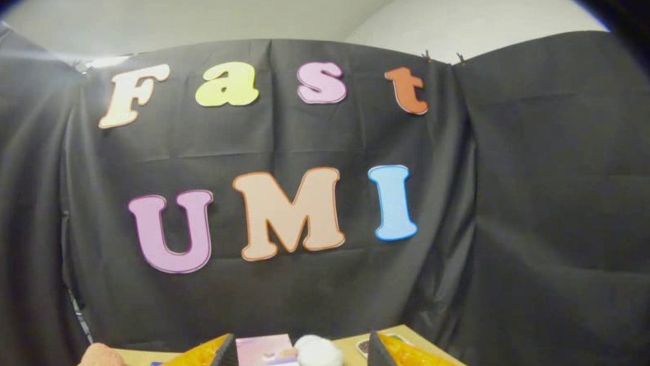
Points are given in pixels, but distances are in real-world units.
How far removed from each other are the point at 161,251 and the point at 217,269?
0.22 meters

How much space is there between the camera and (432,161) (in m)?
1.09

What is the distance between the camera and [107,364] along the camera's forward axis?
14.42 inches

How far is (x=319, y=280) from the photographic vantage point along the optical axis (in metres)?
0.89

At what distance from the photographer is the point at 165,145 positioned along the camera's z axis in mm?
850

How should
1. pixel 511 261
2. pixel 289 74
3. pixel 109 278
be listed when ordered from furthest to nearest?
pixel 289 74, pixel 511 261, pixel 109 278

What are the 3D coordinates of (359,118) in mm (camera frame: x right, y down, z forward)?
(140, -304, 1064)

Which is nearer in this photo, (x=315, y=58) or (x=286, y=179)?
(x=286, y=179)

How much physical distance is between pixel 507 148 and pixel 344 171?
2.294 feet

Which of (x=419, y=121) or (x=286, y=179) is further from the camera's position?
(x=419, y=121)

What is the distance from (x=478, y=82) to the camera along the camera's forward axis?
107.5 cm

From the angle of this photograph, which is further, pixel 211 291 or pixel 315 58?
pixel 315 58

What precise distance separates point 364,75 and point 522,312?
1282 millimetres

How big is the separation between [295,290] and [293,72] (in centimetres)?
97.2

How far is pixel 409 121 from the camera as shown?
112.7 centimetres

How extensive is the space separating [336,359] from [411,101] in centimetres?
116.7

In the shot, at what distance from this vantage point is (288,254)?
0.89 m

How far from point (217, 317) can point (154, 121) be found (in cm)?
86.4

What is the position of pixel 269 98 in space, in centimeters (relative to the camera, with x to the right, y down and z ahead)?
(-20.2, -38.1, 98.6)

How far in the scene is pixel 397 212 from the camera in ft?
3.29

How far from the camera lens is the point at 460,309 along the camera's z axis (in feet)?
3.07

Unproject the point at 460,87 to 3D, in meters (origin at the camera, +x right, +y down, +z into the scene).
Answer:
(0.686, -0.591, 1.185)

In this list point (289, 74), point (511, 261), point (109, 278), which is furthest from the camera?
point (289, 74)
